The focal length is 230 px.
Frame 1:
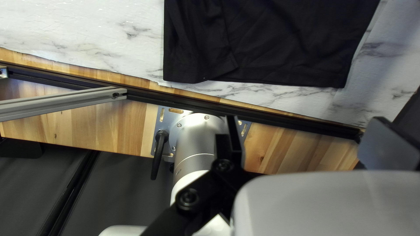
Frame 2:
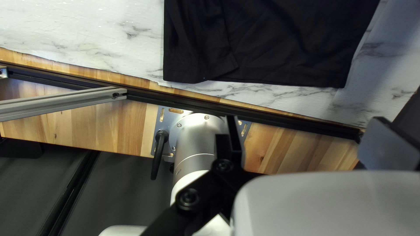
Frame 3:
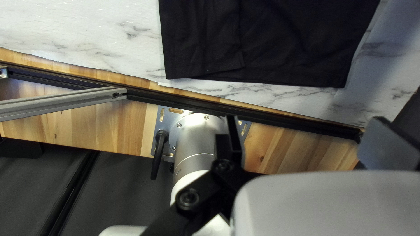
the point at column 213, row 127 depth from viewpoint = 41 cm.
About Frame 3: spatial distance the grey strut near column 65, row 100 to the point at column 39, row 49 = 12 cm.
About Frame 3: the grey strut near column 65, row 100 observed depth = 33 cm.
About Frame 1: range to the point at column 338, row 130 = 47 cm.
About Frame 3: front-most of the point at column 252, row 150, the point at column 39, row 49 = The point at column 39, row 49.
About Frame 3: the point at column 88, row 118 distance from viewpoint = 45 cm.
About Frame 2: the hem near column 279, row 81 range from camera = 42 cm.
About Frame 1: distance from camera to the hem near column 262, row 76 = 41 cm.
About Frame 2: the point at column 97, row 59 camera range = 38 cm.
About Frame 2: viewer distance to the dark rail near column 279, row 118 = 46 cm.
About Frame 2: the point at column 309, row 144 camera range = 51 cm.
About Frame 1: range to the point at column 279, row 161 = 53 cm.
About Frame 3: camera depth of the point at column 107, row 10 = 35 cm.
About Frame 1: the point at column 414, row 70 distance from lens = 42 cm.
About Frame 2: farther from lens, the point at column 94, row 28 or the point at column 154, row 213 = The point at column 154, row 213.
